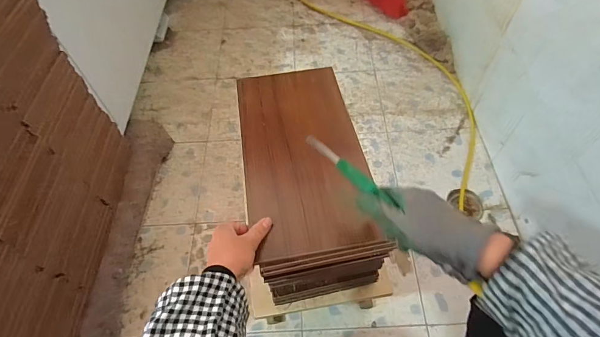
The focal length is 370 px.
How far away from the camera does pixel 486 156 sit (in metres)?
1.212

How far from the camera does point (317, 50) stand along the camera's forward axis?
1.572 metres

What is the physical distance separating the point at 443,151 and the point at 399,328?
60.8 centimetres

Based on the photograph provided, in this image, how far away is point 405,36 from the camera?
1.623 metres

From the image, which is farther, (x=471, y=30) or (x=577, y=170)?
(x=471, y=30)

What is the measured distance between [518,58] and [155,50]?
54.86 inches

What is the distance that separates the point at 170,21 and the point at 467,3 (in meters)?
1.269

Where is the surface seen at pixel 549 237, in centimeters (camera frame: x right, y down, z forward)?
(23.1, 6.4, 33.3)

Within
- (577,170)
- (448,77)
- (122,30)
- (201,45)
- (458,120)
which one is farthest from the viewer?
(201,45)

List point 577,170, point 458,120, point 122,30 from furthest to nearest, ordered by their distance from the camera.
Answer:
1. point 458,120
2. point 122,30
3. point 577,170

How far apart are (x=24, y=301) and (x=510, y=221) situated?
1182 mm

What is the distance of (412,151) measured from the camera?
4.032 feet

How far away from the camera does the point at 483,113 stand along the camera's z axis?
1.239 meters

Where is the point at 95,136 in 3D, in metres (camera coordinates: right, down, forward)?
(-0.484, -0.075, 0.882)

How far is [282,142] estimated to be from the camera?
24.88 inches

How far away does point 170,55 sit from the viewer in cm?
159.7

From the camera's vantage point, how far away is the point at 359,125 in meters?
1.302

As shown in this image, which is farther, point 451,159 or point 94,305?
point 451,159

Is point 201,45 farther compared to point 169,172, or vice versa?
point 201,45

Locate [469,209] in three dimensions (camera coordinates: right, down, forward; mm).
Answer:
(522, 126, 1112)

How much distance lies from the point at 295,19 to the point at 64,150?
123.8 cm

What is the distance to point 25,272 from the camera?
0.654 meters

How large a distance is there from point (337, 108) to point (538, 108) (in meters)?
0.624
